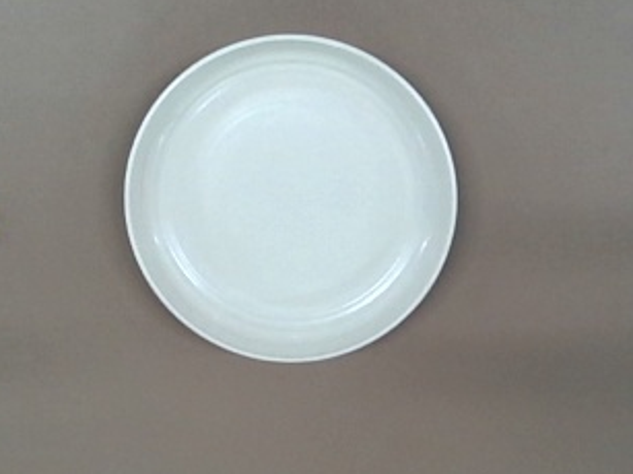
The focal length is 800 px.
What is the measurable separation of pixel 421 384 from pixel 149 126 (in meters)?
0.240

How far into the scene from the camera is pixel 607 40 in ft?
1.579

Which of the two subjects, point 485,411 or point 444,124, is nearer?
point 444,124

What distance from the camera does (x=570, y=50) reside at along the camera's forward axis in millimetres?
482

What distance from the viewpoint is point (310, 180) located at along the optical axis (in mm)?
495

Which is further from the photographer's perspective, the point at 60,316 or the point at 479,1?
the point at 60,316

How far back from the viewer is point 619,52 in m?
0.483

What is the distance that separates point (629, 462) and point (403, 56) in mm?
312

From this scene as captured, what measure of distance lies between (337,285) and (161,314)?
116mm

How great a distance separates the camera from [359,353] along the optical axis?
522mm

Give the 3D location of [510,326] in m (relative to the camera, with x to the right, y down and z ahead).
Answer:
(0.126, 0.059, 0.518)

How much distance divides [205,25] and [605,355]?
1.083 ft

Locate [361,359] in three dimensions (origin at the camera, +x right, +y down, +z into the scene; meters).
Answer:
(0.030, 0.081, 0.523)

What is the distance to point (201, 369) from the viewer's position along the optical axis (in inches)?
20.68

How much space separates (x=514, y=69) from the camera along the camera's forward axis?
1.590 ft

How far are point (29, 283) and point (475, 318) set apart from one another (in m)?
0.289

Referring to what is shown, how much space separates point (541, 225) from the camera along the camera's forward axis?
1.655 feet

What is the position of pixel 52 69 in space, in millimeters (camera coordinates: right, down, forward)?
(-160, -102, 485)

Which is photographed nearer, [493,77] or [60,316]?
[493,77]

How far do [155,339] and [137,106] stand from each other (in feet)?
0.493

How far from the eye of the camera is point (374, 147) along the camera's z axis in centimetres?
48.9
